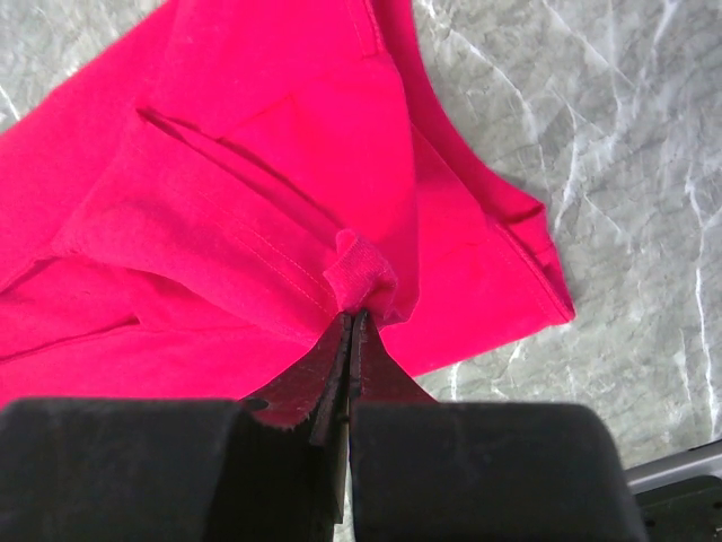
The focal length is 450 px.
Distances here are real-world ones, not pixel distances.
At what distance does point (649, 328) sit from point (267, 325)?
0.208m

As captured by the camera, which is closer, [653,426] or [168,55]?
[168,55]

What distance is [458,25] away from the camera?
0.202 m

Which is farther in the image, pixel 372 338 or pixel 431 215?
pixel 431 215

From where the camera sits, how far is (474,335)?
25.0 centimetres

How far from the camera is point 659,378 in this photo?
0.829ft

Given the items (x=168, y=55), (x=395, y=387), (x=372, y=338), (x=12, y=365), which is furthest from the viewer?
(x=12, y=365)

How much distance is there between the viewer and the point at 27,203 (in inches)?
10.09

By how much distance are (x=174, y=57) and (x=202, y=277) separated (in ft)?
0.362

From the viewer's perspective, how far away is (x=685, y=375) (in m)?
0.249

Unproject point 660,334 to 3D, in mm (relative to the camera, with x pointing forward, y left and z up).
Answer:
(242, -160, -36)

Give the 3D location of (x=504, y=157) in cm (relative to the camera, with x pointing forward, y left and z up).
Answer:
(22.1, -6.7, 5.5)

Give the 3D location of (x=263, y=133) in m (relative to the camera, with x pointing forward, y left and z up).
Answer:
(0.229, 0.055, 0.070)

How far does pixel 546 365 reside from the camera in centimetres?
26.0

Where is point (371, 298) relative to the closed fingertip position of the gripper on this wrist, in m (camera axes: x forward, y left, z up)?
(0.009, -0.006, 0.008)

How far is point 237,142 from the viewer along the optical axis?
0.232 m

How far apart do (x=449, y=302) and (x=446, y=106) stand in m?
0.102

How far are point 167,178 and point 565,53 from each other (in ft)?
0.686

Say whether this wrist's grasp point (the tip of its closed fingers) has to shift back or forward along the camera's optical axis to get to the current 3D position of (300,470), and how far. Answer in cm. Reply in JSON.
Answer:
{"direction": "back", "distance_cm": 9.6}

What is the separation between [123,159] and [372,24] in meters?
0.151

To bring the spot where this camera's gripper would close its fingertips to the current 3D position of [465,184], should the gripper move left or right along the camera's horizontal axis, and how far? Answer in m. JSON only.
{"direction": "right", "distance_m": 0.053}

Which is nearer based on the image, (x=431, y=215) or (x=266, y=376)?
(x=431, y=215)

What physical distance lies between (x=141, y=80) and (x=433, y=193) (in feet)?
0.526

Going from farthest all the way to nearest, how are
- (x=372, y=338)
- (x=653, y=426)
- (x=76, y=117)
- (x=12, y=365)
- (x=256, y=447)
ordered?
1. (x=12, y=365)
2. (x=653, y=426)
3. (x=76, y=117)
4. (x=372, y=338)
5. (x=256, y=447)

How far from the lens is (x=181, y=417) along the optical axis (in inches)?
1.30

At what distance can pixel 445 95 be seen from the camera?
8.43 inches

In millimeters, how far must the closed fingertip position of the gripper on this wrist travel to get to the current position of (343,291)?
12
